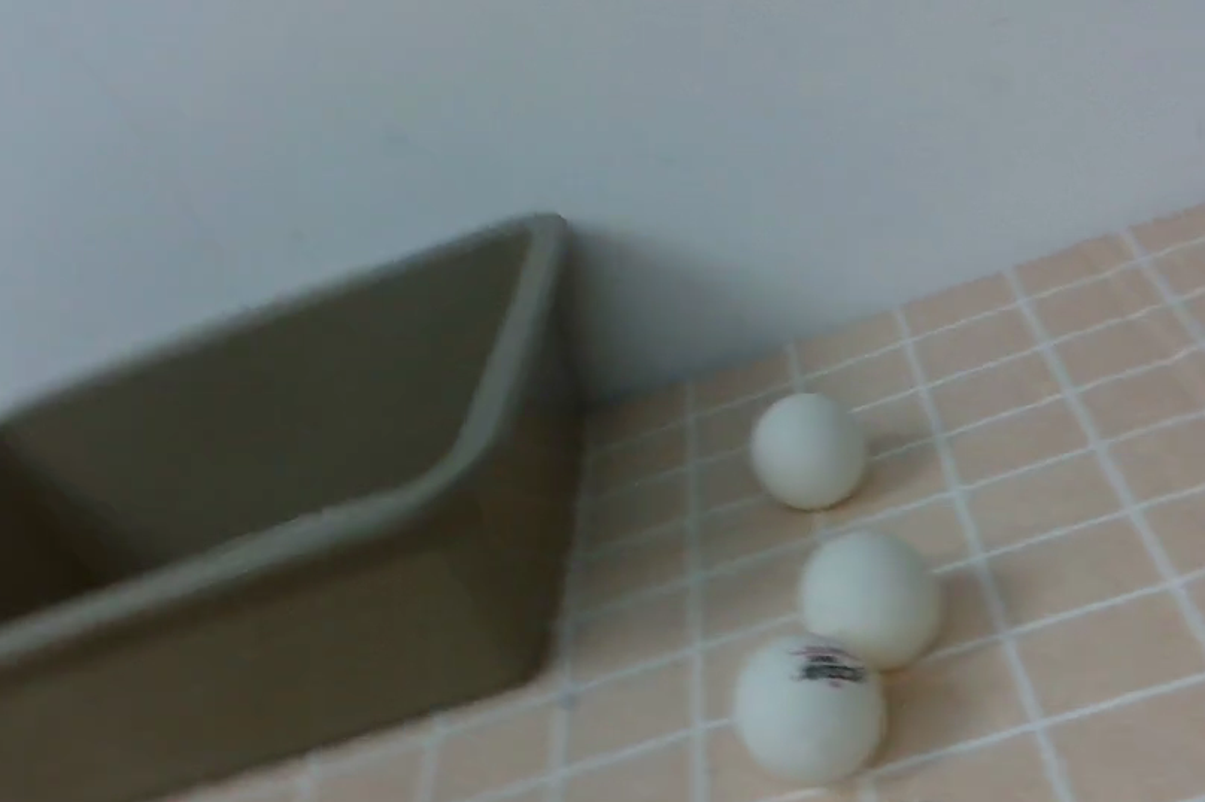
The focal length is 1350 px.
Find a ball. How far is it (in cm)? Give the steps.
Pixel: (809, 441)
Edge pixels: (750, 451), (865, 451)
Span in pixels = 865 - 750 = 115 px
Physical span: about 3.9 cm
Distance = focal length * physical span / span in pixels = 1350 * 3.9 / 115 = 45.8 cm
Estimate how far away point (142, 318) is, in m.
0.600
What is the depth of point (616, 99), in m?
0.540
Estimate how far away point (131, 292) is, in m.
0.593
